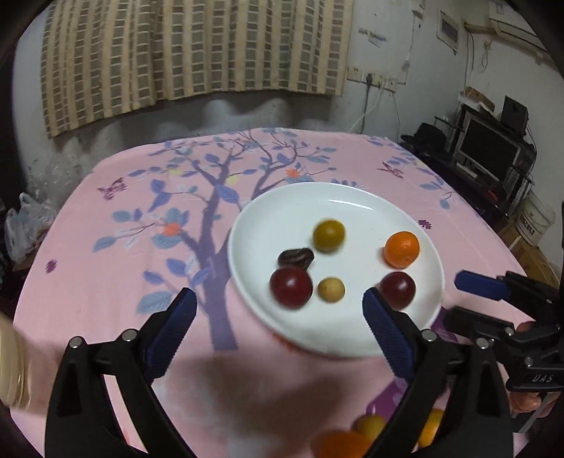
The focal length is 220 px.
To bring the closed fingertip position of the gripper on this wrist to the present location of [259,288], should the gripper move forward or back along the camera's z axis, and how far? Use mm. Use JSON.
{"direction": "forward", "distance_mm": 70}

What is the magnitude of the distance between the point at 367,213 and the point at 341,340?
0.20 meters

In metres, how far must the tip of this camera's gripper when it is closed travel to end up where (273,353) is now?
0.08

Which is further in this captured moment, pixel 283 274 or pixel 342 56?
pixel 342 56

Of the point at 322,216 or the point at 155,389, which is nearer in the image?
the point at 155,389

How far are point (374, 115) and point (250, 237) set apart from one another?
3.747ft

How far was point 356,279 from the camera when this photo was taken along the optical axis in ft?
0.75

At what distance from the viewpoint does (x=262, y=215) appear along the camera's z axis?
0.27m

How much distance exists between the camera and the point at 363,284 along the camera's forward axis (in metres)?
0.22

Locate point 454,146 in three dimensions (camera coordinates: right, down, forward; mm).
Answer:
(1220, -594, 1052)

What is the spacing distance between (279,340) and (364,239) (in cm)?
17.5

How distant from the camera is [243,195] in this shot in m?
0.33

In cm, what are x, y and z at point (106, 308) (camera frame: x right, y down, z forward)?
(-18.7, 8.3, 16.9)

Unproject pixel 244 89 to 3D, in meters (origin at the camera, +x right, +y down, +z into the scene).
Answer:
(-0.139, -0.567, 0.721)

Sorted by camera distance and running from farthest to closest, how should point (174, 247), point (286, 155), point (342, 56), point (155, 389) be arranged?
point (342, 56)
point (286, 155)
point (174, 247)
point (155, 389)

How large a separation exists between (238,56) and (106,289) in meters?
0.85

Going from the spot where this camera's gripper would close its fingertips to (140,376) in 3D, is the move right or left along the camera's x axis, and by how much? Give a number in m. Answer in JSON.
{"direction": "left", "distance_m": 0.043}

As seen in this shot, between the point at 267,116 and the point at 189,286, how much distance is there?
2.997 ft

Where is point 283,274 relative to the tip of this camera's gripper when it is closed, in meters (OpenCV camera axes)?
(0.004, 0.002, 0.055)

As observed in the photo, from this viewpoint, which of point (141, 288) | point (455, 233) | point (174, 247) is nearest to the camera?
point (141, 288)

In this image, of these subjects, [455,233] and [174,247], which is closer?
[174,247]

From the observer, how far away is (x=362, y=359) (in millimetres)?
163

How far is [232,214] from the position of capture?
295 millimetres

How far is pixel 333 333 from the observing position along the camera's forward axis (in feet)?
0.59

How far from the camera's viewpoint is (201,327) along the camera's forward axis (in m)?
0.18

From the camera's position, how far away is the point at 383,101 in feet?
3.12

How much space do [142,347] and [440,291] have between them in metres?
0.26
